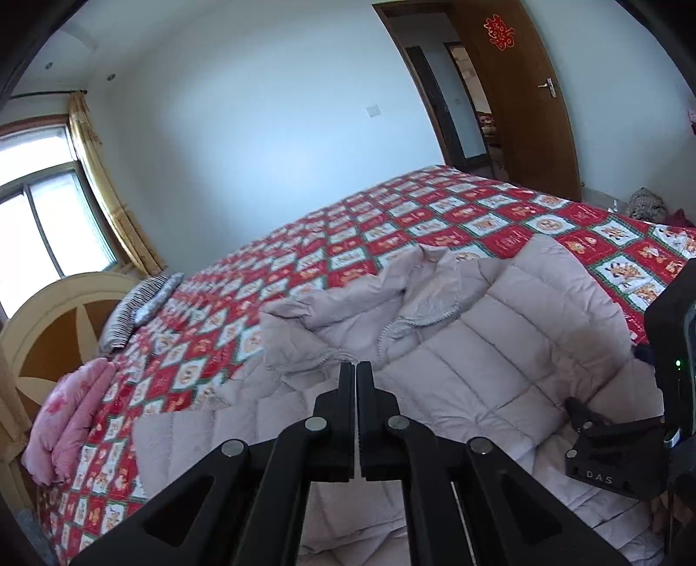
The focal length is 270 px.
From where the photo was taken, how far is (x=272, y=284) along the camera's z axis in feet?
2.135

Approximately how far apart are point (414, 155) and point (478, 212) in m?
1.751

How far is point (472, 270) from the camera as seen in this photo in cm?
32.9

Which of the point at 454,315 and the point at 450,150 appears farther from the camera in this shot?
the point at 450,150

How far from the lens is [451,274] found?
0.304 m

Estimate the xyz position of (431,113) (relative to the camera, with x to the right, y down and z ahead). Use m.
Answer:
(0.662, -1.540, 1.748)

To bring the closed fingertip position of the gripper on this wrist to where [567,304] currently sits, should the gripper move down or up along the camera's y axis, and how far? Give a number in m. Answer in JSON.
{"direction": "up", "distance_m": 0.031}

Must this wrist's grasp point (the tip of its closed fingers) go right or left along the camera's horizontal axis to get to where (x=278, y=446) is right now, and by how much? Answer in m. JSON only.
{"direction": "left", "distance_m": 0.020}

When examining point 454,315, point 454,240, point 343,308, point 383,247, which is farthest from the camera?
point 383,247

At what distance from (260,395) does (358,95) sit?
2.197 metres

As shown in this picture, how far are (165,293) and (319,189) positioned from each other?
1376mm

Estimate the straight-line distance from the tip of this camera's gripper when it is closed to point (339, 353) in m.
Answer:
0.180

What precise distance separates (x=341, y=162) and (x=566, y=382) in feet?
6.920

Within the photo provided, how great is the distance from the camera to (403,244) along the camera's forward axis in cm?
53.8

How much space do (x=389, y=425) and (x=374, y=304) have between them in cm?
28.4

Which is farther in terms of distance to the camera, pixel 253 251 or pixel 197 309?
pixel 253 251

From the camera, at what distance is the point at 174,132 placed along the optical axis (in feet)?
5.067

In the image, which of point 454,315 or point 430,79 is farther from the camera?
point 430,79

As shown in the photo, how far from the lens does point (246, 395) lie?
29.2 centimetres

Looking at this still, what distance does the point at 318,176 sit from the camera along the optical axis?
1.940m

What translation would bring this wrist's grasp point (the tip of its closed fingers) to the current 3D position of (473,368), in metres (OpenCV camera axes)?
(0.106, 0.024, 0.079)

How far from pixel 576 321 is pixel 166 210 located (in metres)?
2.614

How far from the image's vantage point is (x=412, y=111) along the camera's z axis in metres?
1.749

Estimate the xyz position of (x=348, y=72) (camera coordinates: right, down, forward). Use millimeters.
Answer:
(-19, -1780, 1540)

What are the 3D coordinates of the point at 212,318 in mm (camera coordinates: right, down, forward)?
(-375, 50, 656)

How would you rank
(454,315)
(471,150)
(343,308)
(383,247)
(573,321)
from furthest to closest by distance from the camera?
(471,150) → (383,247) → (343,308) → (454,315) → (573,321)

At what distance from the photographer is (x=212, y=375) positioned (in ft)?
1.414
